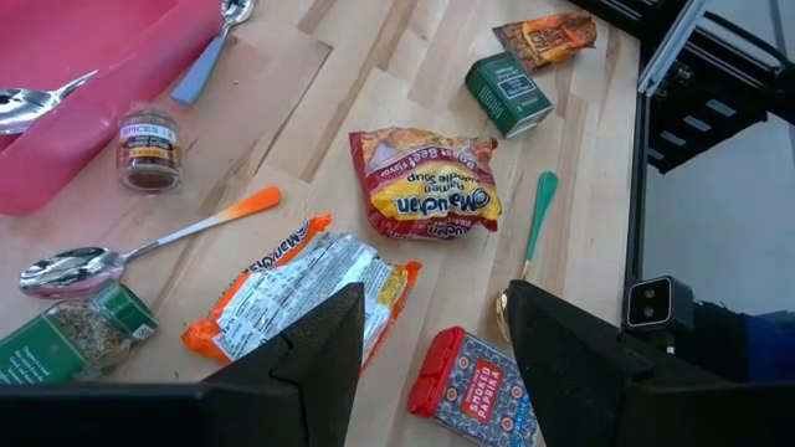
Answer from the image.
With pixel x growing to the right, is the x of the gold spoon @ (548, 180) minus the x of the orange-and-white noodle packet @ (321, 260) positive or negative?
Positive

Should a rope on the gold spoon @ (548, 180) be pulled rightwards to centre it in the frame?
No

Sorting items by how far they are from the camera, closest first, does the orange-and-white noodle packet @ (321, 260) come after the gold spoon @ (548, 180)?
No

Suppose a radar at the camera lens pinged once. Would the echo off the gold spoon @ (548, 180) arrive before the echo off the orange-and-white noodle packet @ (321, 260)?
No

